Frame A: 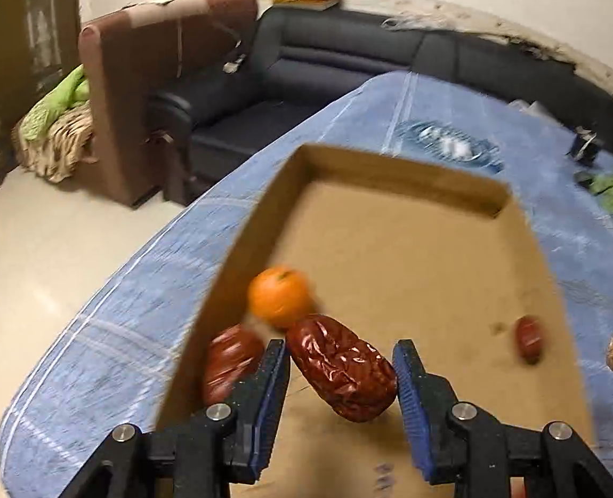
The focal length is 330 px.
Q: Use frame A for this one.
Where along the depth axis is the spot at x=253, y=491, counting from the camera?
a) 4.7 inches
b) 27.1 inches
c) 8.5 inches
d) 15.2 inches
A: a
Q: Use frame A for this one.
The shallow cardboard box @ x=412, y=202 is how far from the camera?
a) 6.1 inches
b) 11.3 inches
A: b
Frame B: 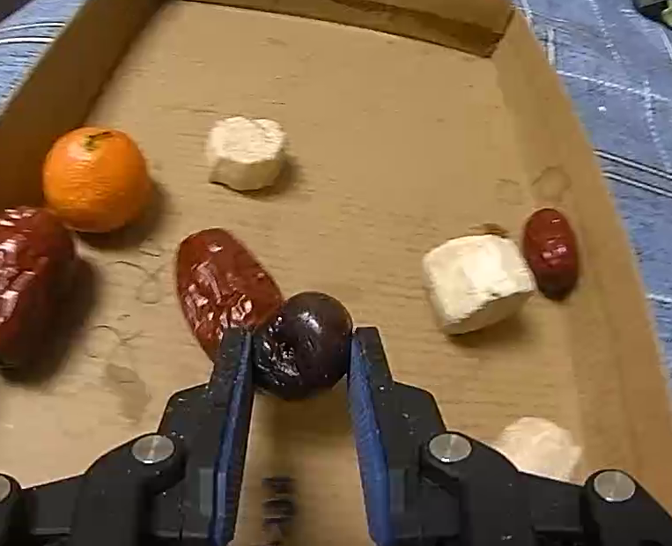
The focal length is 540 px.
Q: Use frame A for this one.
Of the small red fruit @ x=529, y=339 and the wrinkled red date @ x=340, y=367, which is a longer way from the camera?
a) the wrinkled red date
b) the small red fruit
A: b
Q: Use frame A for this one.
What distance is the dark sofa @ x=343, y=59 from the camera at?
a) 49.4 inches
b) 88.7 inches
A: a
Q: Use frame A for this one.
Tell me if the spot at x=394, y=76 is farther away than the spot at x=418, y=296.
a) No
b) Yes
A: b
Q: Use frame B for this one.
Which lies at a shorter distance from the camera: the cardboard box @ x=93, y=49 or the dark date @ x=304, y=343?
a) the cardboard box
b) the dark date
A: b
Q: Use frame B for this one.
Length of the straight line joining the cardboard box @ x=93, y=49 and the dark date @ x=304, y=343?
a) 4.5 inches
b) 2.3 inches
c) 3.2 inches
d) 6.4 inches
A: d
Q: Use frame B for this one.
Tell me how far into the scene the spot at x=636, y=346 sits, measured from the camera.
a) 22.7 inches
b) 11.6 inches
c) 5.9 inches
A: c
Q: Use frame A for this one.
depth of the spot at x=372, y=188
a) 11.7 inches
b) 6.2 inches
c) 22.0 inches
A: a
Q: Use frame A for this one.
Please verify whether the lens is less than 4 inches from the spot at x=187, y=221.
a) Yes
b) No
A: b
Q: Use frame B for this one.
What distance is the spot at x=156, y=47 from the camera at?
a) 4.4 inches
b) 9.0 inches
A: b
